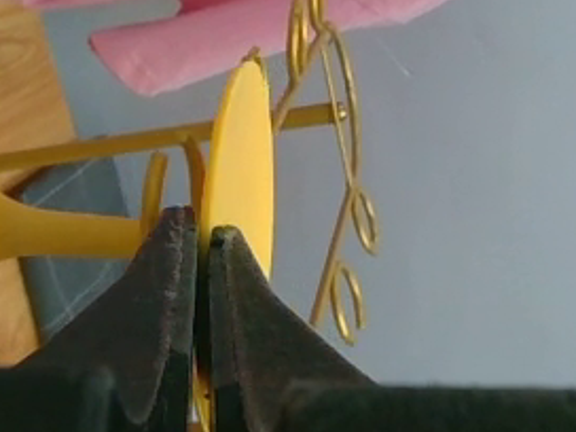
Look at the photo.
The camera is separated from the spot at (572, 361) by 85.1 cm.
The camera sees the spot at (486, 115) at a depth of 78.3 cm.
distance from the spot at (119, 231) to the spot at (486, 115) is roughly 67.6 cm
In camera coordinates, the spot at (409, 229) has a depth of 83.6 cm.
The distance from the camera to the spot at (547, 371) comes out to 86.0 cm.
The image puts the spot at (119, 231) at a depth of 14.9 cm.
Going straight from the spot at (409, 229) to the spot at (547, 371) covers 19.5 cm.
